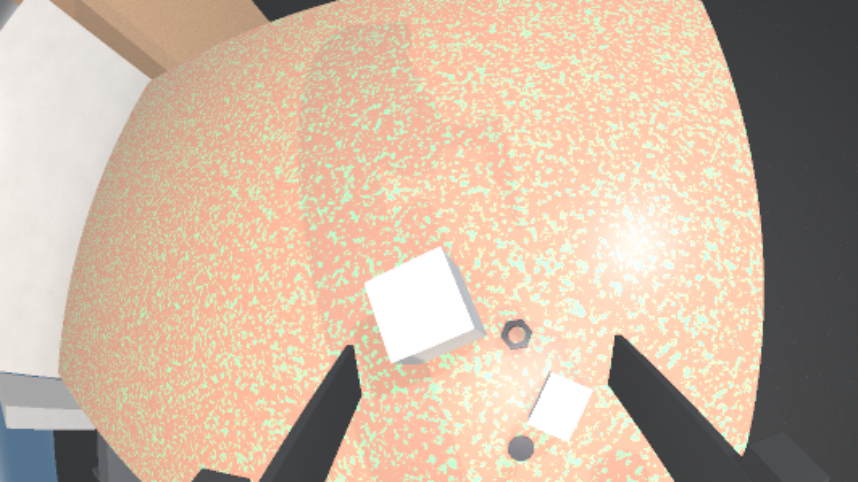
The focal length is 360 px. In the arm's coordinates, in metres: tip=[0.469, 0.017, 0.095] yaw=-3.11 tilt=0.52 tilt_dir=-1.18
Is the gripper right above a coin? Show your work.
Coin: pixel (521, 448)
Going straight down, the gripper lands at: (508, 366)
Offset right in the image: about 0.008 m
Offset up in the image: about -0.060 m
Image right, in the arm's axes = (cos(yaw), sin(yaw)) = (cos(-3.11), sin(-3.11)) = (-1.000, -0.032)
Image up, in the arm's axes = (-sin(yaw), cos(yaw)) = (0.032, -1.000)
Move = offset right * image right + offset up * image up = 0.008 * (-1.000, -0.032) + (-0.060) * (0.032, -1.000) = (-0.010, 0.060) m
Target = tip + move = (0.469, 0.017) + (-0.010, 0.060) = (0.459, 0.077) m
Distance to move = sqrt((-0.010)^2 + 0.060^2) = 0.061 m
Lined up (within 0.02 m)? 0.061 >= 0.02, so no
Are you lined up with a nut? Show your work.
Nut: pixel (516, 324)
Going straight down, the gripper lands at: (508, 366)
Offset right in the image: about 0.008 m
Offset up in the image: about 0.028 m
Image right, in the arm's axes = (cos(yaw), sin(yaw)) = (cos(-3.11), sin(-3.11)) = (-1.000, -0.032)
Image up, in the arm's axes = (-sin(yaw), cos(yaw)) = (0.032, -1.000)
Move = offset right * image right + offset up * image up = 0.008 * (-1.000, -0.032) + 0.028 * (0.032, -1.000) = (-0.007, -0.028) m
Target = tip + move = (0.469, 0.017) + (-0.007, -0.028) = (0.462, -0.011) m
Distance to move = sqrt((-0.007)^2 + (-0.028)^2) = 0.029 m
Lined up (within 0.02 m)? 0.029 >= 0.02, so no
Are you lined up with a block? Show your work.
Block: pixel (558, 407)
Going straight down, the gripper lands at: (508, 366)
Offset right in the image: about 0.032 m
Offset up in the image: about -0.027 m
Image right, in the arm's axes = (cos(yaw), sin(yaw)) = (cos(-3.11), sin(-3.11)) = (-1.000, -0.032)
Image up, in the arm's axes = (-sin(yaw), cos(yaw)) = (0.032, -1.000)
Move = offset right * image right + offset up * image up = 0.032 * (-1.000, -0.032) + (-0.027) * (0.032, -1.000) = (-0.033, 0.026) m
Target = tip + move = (0.469, 0.017) + (-0.033, 0.026) = (0.436, 0.043) m
Distance to move = sqrt((-0.033)^2 + 0.026^2) = 0.042 m
Lined up (within 0.02 m)? 0.042 >= 0.02, so no
